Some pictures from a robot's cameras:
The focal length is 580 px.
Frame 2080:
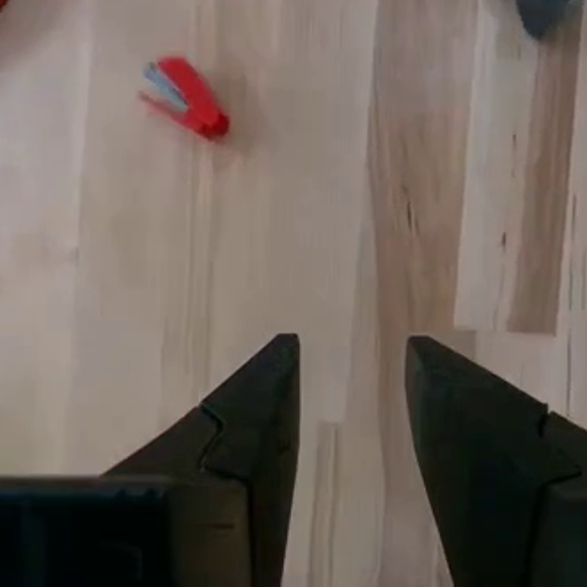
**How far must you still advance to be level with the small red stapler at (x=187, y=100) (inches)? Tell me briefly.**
6.6 inches.

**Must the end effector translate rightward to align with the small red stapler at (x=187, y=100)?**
no

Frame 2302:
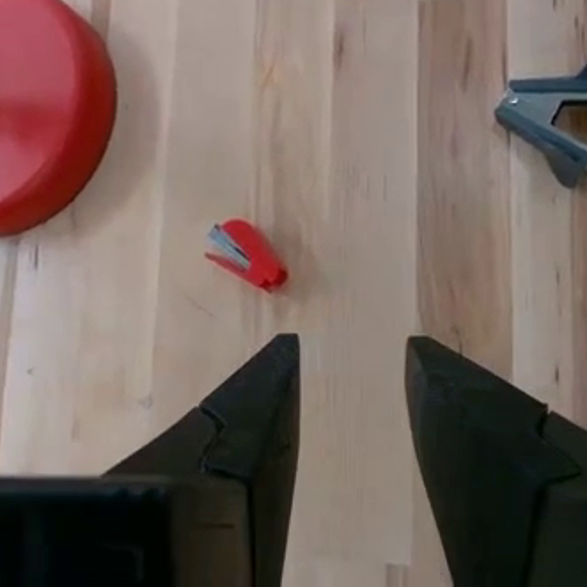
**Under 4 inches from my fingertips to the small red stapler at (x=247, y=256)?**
no

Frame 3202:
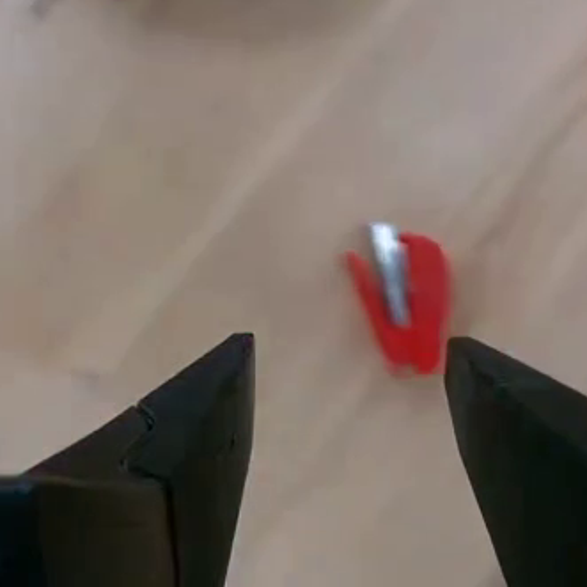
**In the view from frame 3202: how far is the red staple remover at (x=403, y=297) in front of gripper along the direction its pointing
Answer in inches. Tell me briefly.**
Estimated 2.0 inches.

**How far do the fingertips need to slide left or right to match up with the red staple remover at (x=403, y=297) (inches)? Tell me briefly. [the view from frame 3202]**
Just about 0.7 inches to the right.

